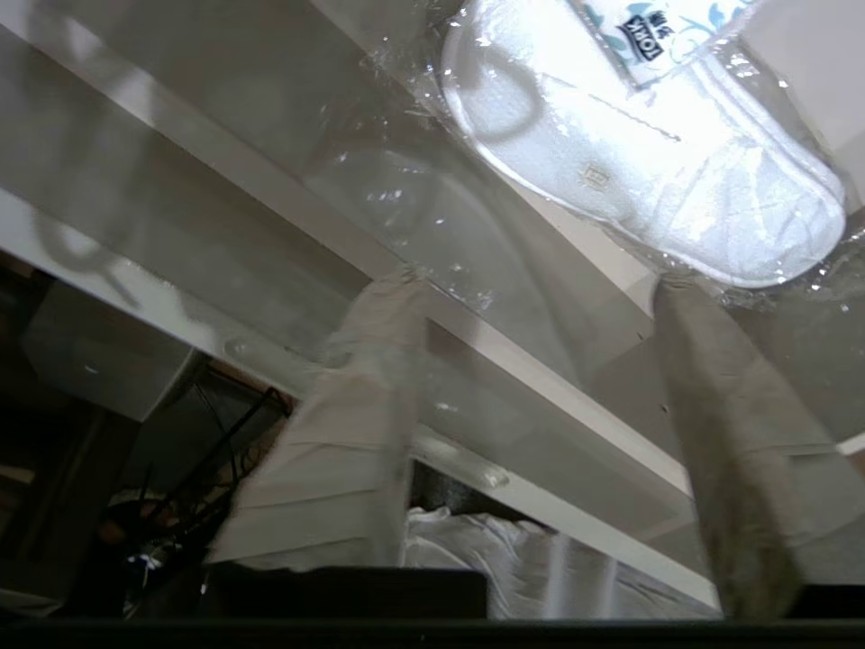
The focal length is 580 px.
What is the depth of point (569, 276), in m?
0.368
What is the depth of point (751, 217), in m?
0.344
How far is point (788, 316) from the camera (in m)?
0.395
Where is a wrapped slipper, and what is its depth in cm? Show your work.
Pixel: (678, 181)
Edges: (468, 144), (801, 144)
Size in pixels = 801 - 468 = 333 px
True size ≈ 18.2 cm
Depth = focal length · true size / size in pixels = 580 · 18.2 / 333 = 31.7 cm
